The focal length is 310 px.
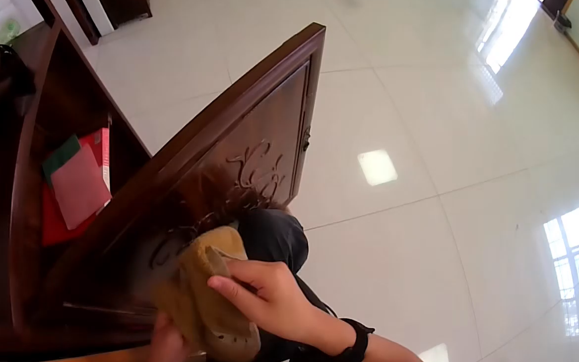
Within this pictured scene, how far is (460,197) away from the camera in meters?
1.956

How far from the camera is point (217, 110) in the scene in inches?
15.38

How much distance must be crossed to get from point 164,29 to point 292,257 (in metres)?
1.975

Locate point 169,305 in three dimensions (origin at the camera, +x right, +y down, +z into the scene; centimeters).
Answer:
(-13.3, 13.9, 30.4)

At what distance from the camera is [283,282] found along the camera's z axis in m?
0.289

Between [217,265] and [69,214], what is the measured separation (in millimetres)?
626

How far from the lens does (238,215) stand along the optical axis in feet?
2.282

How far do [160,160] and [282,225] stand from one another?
1.074 feet

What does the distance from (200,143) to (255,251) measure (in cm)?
29.9

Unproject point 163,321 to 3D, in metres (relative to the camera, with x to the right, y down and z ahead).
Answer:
(-0.150, 0.170, 0.320)

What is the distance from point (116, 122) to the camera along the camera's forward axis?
0.825m

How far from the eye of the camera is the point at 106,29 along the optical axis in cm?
167.0

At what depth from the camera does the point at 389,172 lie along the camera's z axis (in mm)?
3955

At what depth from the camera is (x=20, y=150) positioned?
1.044ft

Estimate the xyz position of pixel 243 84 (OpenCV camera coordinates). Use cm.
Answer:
(-6.1, -13.7, 41.1)

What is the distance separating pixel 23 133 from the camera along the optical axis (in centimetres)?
33.1
